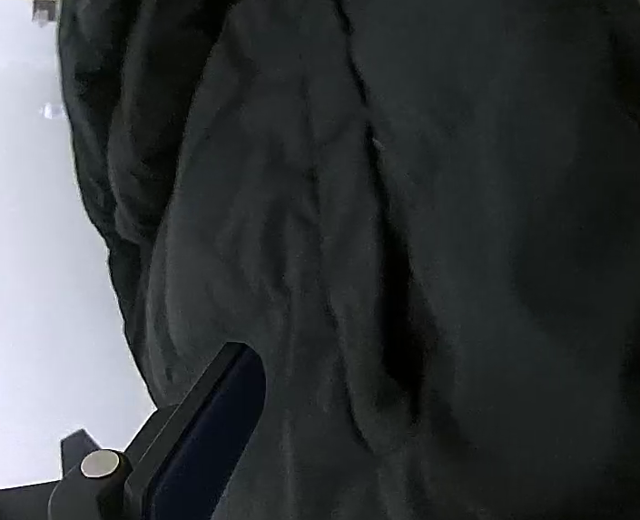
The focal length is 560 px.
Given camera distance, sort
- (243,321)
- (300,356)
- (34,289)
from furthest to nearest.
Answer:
(34,289), (243,321), (300,356)

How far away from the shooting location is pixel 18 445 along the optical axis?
141.9 centimetres

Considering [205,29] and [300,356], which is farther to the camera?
[205,29]

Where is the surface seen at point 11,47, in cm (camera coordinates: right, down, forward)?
(-115.7, -69.3, 168.6)

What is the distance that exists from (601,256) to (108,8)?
0.289 metres

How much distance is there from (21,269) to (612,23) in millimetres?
1822

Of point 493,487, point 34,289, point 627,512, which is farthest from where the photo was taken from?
point 34,289

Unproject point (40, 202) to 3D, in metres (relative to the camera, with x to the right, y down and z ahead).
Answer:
(-0.945, -0.158, 1.693)

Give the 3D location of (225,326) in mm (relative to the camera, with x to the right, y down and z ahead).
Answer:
(-38, 26, 221)

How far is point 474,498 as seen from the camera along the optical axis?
0.096 metres

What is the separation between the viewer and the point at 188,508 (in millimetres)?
88

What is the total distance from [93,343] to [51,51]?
103.0 cm

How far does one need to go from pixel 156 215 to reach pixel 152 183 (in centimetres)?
3.2

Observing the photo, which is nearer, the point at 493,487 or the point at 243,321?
the point at 493,487

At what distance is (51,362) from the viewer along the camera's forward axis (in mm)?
1547

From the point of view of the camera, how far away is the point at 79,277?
5.470 feet

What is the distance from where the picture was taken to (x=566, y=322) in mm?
86

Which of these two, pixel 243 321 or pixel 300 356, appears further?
pixel 243 321

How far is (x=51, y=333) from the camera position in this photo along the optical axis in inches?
62.02

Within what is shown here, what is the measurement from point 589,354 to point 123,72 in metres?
0.310

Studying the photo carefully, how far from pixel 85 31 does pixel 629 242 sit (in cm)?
33.2

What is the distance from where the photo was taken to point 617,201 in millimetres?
82

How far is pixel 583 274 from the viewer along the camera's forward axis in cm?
8.5
